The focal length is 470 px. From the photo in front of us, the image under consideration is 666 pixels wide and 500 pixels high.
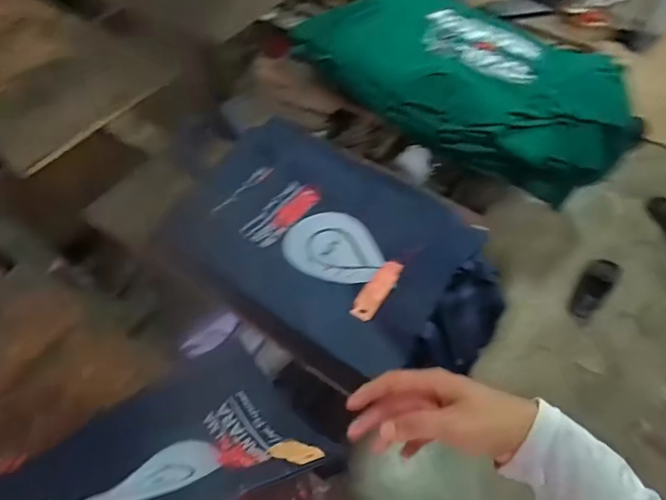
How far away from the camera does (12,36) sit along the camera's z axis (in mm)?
1067

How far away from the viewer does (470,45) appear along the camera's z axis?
992 mm

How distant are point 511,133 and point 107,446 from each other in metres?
0.813

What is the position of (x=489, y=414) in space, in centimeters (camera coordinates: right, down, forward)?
(12.8, 13.4, 37.9)

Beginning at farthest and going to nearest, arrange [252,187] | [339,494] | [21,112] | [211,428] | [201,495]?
1. [339,494]
2. [21,112]
3. [252,187]
4. [211,428]
5. [201,495]

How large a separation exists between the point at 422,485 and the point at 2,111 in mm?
1468

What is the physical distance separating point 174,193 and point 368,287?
391mm

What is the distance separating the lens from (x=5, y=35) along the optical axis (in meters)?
1.061

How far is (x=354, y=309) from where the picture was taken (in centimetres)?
67.9

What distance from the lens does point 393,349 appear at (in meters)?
0.633

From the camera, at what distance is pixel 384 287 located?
681 mm

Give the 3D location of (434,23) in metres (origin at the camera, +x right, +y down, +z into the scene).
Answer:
(0.226, -0.502, 1.034)

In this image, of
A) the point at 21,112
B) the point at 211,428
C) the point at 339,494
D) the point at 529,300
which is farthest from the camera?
the point at 529,300

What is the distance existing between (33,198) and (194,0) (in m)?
0.743

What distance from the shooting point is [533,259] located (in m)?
2.006

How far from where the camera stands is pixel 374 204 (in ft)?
2.541

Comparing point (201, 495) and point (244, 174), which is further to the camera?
point (244, 174)

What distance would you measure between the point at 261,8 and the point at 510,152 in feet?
2.962

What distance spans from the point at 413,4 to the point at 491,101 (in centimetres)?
34.4

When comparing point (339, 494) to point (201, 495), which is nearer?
point (201, 495)

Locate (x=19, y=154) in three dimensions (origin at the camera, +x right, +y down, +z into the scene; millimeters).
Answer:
(-724, -220, 1097)

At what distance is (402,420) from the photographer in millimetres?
392

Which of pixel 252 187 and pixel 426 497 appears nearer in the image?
pixel 252 187
